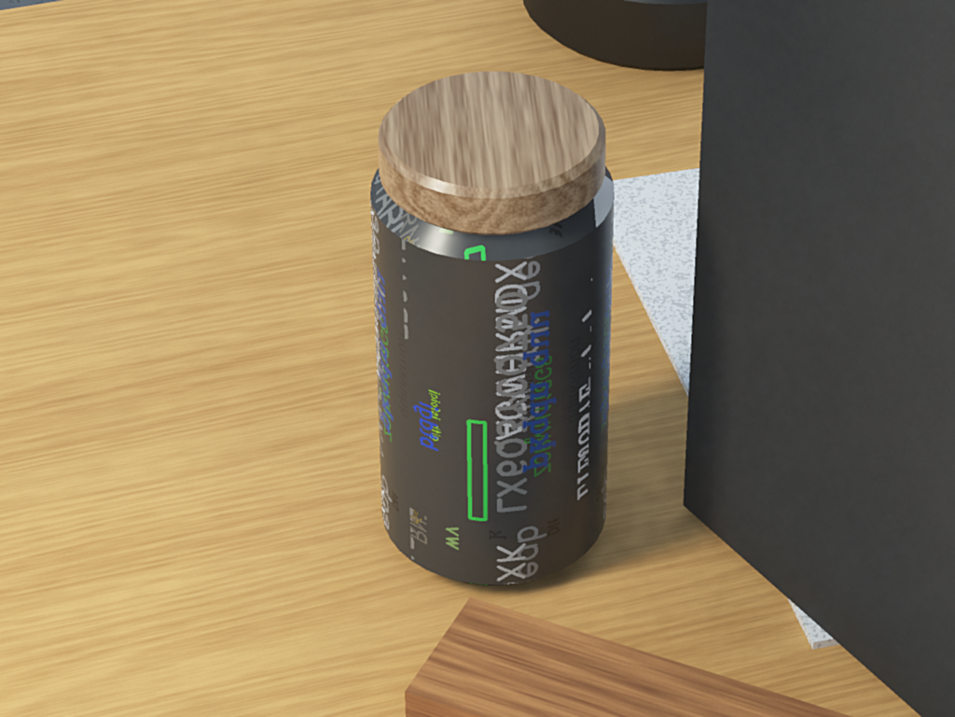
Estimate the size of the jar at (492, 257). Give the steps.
Physical span ≈ 14.9 cm
Endpoints: (492, 71), (492, 584)
Apparent span = 584 − 71 = 513 px
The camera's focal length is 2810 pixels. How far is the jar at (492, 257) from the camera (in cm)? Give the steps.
Distance = focal length × physical span ÷ apparent span = 2810 × 14.9 ÷ 513 = 81.6 cm
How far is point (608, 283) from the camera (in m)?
0.777
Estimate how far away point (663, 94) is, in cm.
103.3
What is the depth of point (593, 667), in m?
0.756
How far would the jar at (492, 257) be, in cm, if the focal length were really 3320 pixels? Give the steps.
Distance = focal length × physical span ÷ apparent span = 3320 × 14.9 ÷ 513 = 96.4 cm
